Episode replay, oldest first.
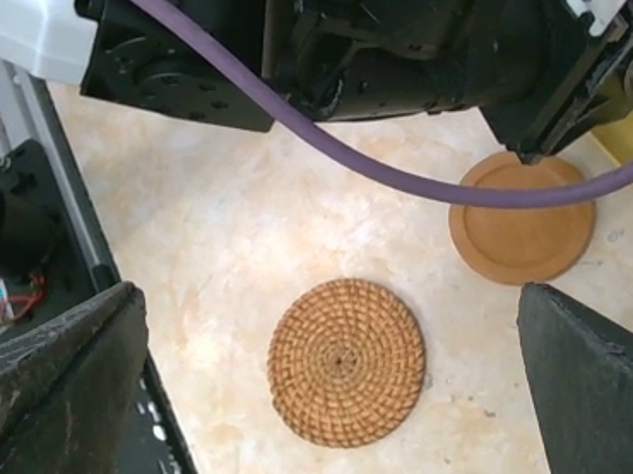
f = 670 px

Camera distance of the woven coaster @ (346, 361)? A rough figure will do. 44 cm.
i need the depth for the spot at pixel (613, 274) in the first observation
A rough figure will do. 39 cm.
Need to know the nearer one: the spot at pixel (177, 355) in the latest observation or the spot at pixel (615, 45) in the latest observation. The spot at pixel (615, 45) in the latest observation.
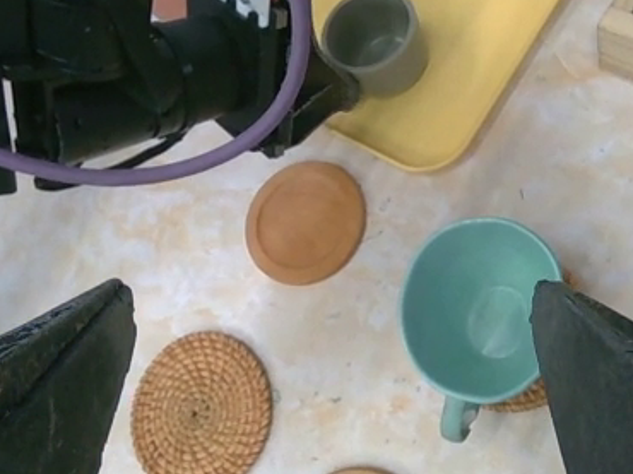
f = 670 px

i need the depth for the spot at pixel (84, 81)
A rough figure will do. 30 cm.
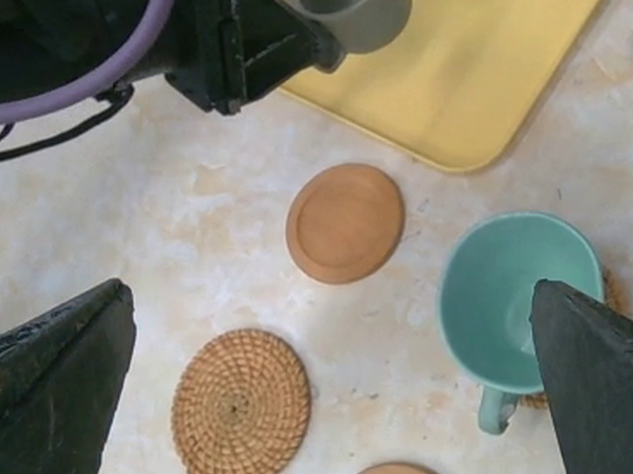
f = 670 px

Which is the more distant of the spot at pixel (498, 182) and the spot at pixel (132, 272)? The spot at pixel (132, 272).
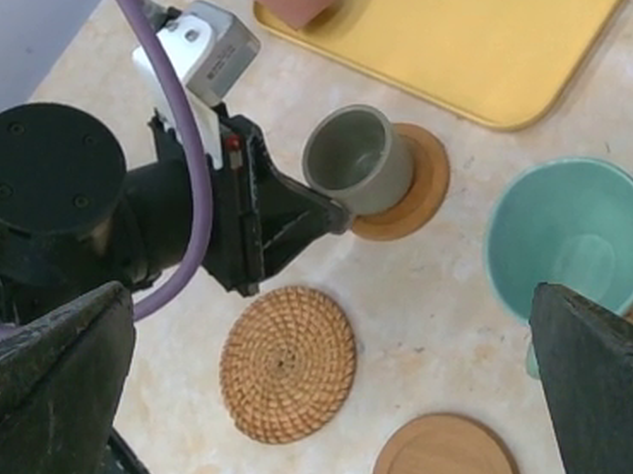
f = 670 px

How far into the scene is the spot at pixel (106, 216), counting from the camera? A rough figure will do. 26 cm.
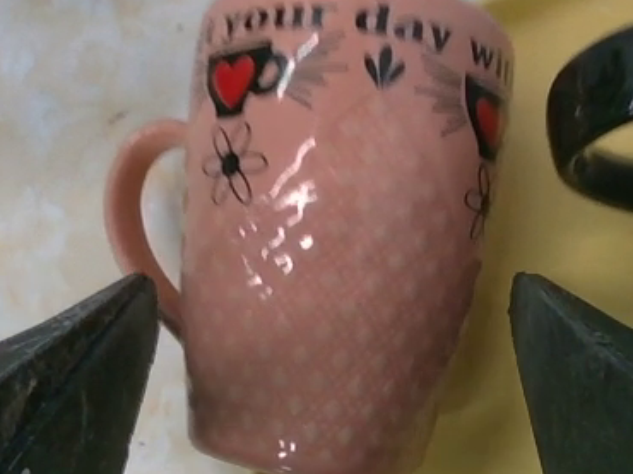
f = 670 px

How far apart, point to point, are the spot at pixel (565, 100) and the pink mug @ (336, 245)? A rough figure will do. 4 cm.
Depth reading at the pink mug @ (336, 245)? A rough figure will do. 11 cm.
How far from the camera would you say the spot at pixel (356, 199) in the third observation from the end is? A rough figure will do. 48 cm.
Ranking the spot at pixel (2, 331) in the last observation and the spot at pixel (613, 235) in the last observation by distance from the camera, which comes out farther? The spot at pixel (2, 331) in the last observation.
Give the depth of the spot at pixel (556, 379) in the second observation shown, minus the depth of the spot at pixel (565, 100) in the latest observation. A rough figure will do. 3 cm.
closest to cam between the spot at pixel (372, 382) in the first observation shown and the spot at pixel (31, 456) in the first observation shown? The spot at pixel (31, 456) in the first observation shown.
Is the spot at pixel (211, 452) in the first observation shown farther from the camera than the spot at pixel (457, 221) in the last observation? Yes.
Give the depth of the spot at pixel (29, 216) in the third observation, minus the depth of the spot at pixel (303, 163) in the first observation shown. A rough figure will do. 14 cm.
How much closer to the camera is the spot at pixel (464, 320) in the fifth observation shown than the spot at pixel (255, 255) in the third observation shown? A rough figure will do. 38 cm.
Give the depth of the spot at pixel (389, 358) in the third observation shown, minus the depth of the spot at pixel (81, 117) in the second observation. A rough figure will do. 13 cm.
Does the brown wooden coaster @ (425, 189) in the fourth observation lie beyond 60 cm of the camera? No.
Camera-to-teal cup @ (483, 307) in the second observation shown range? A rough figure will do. 39 cm.
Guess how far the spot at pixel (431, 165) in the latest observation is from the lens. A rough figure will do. 12 cm.
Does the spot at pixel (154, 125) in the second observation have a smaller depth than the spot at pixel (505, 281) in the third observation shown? Yes.
